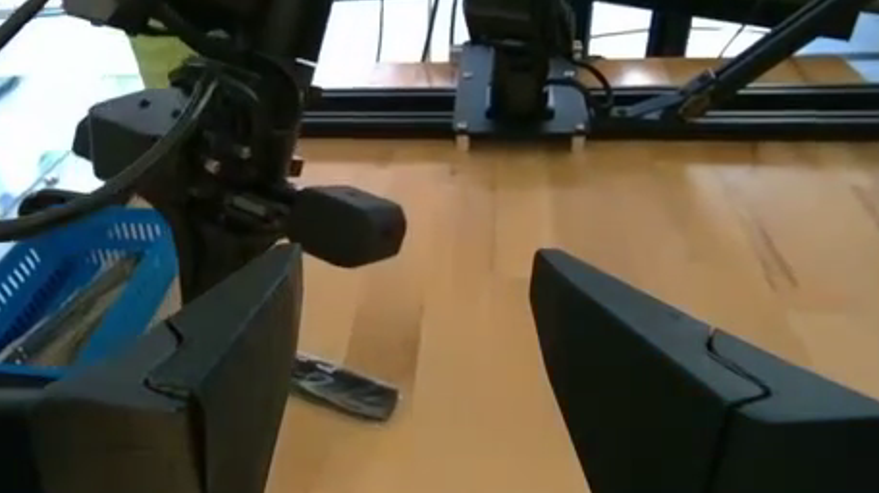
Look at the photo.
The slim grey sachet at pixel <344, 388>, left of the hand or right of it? Left, no doubt.
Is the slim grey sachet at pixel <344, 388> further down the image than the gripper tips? Yes.
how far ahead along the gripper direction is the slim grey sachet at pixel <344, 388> That'd be 0.22 m.
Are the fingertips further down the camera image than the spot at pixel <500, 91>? Yes.
